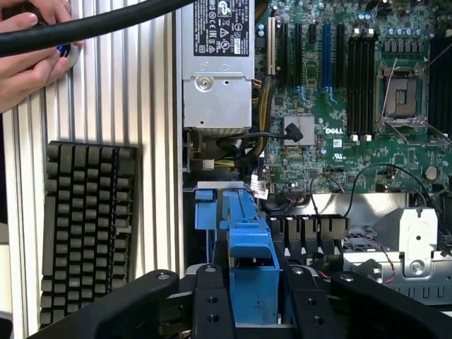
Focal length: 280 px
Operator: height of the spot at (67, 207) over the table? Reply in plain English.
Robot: It's 3.4 cm up.
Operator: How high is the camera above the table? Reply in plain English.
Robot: It's 42.4 cm up.
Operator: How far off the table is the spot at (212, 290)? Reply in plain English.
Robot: Its height is 33.3 cm.
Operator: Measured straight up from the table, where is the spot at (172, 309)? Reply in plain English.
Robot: Its height is 32.7 cm.
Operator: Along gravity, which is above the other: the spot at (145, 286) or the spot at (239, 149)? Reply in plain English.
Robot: The spot at (145, 286) is higher.
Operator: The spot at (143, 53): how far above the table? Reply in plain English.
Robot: It's 0.0 cm up.
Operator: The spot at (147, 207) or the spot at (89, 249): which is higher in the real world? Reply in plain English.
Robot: The spot at (89, 249) is higher.
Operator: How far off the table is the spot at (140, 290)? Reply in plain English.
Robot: It's 33.3 cm up.
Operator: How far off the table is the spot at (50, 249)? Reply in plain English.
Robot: Its height is 3.3 cm.
